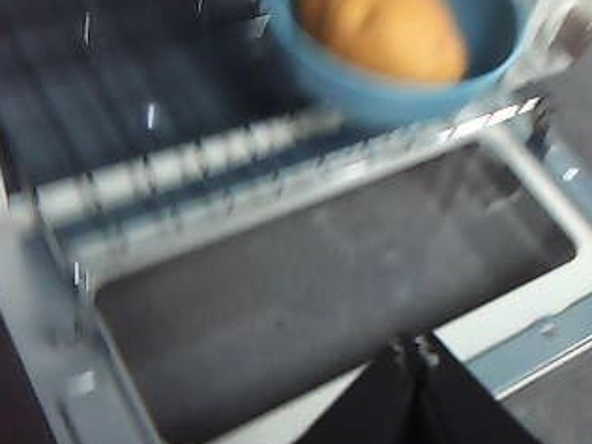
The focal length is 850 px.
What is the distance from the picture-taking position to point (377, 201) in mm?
482

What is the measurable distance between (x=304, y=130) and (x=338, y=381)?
12.8 cm

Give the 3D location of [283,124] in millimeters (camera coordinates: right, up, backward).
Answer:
(-6, 49, -426)

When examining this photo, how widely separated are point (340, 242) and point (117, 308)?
11.8cm

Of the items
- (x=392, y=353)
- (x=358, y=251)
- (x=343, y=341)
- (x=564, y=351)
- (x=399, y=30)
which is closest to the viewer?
(x=392, y=353)

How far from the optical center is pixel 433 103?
372 millimetres

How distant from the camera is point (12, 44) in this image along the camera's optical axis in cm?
44.4

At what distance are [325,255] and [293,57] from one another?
124mm

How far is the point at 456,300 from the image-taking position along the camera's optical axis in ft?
1.475

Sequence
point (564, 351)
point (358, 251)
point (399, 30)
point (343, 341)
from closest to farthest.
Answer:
point (399, 30) → point (564, 351) → point (343, 341) → point (358, 251)

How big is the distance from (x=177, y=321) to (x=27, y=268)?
0.072 metres

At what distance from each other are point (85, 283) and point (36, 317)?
0.028 meters

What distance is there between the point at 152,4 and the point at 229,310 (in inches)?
6.92

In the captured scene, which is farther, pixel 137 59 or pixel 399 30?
pixel 137 59

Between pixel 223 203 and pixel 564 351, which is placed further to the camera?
pixel 223 203

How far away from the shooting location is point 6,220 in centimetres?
37.7

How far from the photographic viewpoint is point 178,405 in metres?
0.400

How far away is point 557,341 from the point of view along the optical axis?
1.311ft

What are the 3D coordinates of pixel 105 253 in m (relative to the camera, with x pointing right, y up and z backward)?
(-0.087, -0.015, -0.414)

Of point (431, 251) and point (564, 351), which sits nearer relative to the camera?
point (564, 351)

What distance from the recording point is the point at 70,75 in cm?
43.7

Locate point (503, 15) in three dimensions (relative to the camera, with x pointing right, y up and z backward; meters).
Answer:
(0.100, 0.100, -0.400)

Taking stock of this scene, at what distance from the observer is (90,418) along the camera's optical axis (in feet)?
1.201
